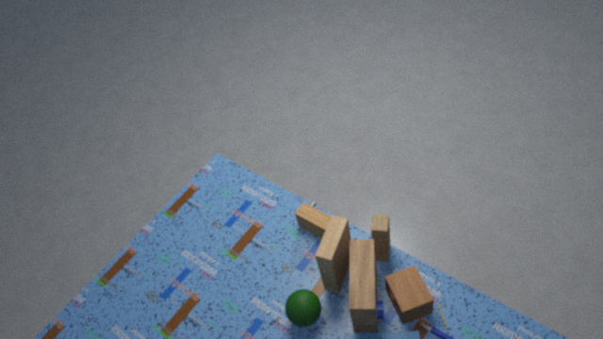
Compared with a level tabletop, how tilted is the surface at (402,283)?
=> 0°
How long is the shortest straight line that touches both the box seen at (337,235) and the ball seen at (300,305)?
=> 2.6 centimeters
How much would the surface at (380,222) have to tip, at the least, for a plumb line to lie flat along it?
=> 90°
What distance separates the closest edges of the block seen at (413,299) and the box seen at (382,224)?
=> 4.7 centimeters
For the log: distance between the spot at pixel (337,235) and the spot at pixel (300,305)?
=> 12.9 centimeters
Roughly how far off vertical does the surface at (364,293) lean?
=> 90°
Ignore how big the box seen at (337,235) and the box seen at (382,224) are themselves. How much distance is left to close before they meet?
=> 3.7 centimeters
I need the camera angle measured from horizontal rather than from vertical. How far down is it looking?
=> 51°
